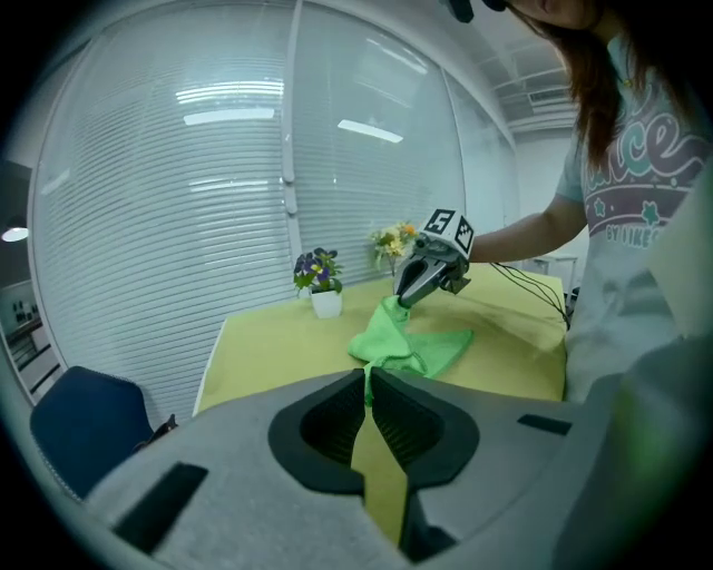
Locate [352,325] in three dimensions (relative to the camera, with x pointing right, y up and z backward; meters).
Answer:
(-0.018, -0.085, -0.341)

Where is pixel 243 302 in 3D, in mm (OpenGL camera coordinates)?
(-348, -52, -437)

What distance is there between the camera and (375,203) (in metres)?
0.610

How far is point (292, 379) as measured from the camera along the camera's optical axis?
20.8 centimetres

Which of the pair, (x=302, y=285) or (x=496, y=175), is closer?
(x=302, y=285)

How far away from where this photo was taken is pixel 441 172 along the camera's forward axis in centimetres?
77.7

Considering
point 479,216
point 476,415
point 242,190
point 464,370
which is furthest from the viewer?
point 479,216

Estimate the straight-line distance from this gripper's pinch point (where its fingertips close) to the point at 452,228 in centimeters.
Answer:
24.5

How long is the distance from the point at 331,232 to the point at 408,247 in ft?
1.208

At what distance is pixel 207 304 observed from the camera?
38.6 cm

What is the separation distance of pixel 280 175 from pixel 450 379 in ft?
2.024

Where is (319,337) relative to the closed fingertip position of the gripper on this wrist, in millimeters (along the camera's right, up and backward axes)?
(-88, -48, -196)

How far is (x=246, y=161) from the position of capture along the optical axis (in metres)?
0.360

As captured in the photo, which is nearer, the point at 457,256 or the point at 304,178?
the point at 457,256

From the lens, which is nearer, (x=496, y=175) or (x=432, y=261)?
(x=432, y=261)

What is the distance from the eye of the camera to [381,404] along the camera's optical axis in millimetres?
95

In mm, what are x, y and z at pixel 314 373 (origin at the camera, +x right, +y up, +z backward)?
(-66, -127, -218)

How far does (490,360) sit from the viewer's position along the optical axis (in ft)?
0.657

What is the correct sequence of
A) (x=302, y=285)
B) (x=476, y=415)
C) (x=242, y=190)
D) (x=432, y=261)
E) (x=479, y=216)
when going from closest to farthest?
(x=476, y=415)
(x=432, y=261)
(x=302, y=285)
(x=242, y=190)
(x=479, y=216)

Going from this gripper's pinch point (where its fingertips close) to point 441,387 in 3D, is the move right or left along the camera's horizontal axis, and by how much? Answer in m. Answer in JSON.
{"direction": "right", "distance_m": 0.036}

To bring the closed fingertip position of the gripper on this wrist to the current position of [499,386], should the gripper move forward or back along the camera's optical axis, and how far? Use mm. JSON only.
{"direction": "forward", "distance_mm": 45}

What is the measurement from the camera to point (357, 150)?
52.1 cm

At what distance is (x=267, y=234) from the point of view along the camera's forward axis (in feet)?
1.458

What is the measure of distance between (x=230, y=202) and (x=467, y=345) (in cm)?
64.3

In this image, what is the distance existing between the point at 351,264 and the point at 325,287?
277mm

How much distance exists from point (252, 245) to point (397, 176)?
616mm

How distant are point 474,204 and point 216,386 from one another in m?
1.524
